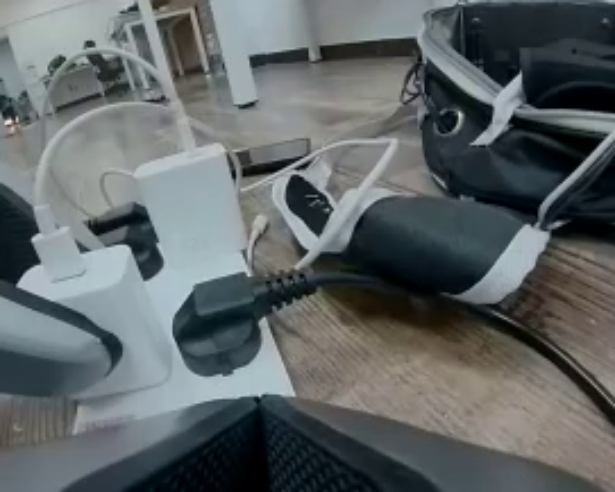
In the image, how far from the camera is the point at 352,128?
20.86 inches

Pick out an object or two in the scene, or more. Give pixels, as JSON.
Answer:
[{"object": "black bag", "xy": [577, 98]}]

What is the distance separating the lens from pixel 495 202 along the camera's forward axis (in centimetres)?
23.0

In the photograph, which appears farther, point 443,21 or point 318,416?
point 443,21

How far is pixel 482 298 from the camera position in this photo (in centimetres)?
13.0

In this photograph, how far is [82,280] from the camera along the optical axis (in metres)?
0.100

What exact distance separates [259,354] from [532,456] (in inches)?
4.58

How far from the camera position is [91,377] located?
0.094 m

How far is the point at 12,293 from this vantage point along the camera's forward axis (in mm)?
80

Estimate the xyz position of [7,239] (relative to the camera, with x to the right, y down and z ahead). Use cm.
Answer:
(-12.6, -0.2, 11.3)

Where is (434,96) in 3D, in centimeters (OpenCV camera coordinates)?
(11.9, -13.6, 29.2)

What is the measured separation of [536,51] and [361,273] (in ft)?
0.683

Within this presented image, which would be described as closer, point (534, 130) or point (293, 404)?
point (293, 404)

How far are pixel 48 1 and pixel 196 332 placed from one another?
692.5 centimetres

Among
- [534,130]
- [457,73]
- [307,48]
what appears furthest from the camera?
[307,48]

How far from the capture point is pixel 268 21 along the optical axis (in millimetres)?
2195

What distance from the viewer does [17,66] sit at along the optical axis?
4.118 m

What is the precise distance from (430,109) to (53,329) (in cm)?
32.6
